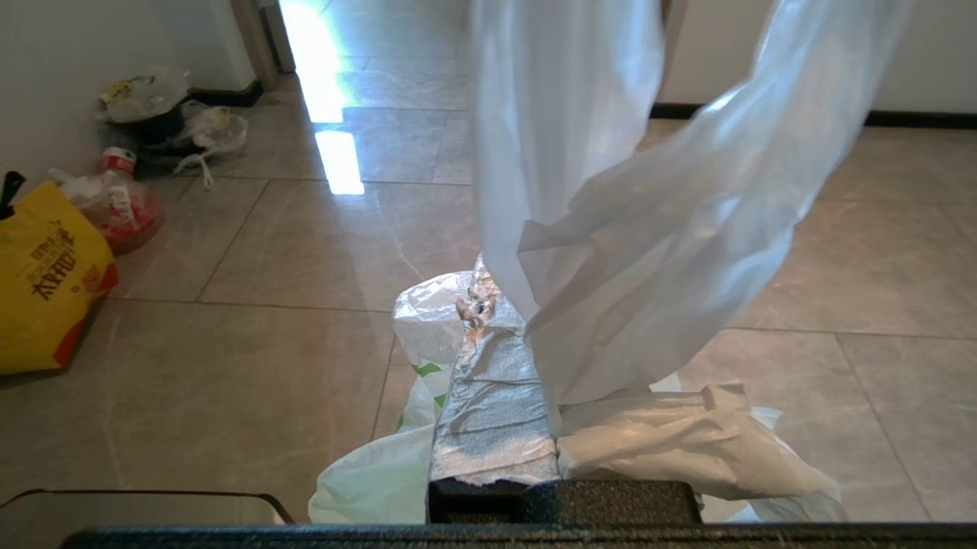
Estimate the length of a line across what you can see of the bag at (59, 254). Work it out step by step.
Actual size ≈ 31.9 cm
Opposite edges: (59, 191), (59, 368)
Size in the image = 368 - 191 = 177 px
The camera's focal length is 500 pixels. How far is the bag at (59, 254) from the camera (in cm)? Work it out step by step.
Distance from the camera = focal length × actual size / size in the image = 500 × 31.9 / 177 = 90.1 cm
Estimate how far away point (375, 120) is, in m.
1.474
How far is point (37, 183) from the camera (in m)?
1.039
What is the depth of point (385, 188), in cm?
124.4
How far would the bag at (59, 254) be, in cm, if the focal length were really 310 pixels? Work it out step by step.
Distance from the camera = focal length × actual size / size in the image = 310 × 31.9 / 177 = 55.9 cm
